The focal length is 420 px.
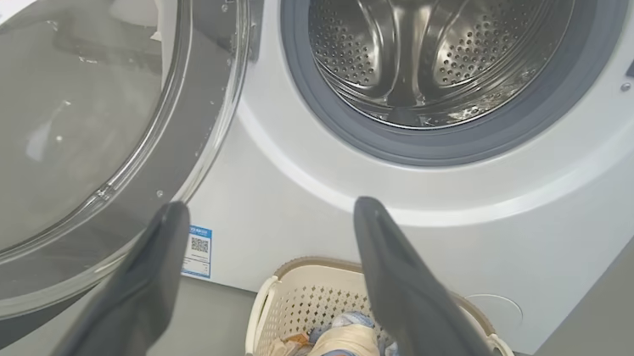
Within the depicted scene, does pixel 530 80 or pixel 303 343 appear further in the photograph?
pixel 303 343

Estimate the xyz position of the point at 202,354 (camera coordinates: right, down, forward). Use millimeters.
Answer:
(-154, 237, 580)

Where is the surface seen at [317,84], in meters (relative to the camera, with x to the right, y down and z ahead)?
(0.000, -0.103, 0.464)

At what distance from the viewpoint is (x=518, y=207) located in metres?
0.512

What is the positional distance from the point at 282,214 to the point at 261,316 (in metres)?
0.125

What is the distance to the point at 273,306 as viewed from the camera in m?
0.538

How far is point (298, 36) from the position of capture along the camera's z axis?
1.409ft

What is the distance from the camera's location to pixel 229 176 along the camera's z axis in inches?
20.65

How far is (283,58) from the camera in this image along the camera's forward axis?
1.456ft

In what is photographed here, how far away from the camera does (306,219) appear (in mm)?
553

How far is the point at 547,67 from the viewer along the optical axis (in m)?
0.436

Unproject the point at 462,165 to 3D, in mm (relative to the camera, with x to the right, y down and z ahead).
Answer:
(167, -15, 507)

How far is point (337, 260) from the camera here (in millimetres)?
585

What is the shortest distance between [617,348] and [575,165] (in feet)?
1.392

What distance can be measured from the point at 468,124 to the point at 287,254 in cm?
29.0

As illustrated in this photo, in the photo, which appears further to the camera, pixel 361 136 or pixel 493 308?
pixel 493 308

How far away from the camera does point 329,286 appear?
0.596m

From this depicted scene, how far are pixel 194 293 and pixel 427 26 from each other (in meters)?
0.499

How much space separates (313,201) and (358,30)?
8.37 inches

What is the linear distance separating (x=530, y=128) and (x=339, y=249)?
271 mm
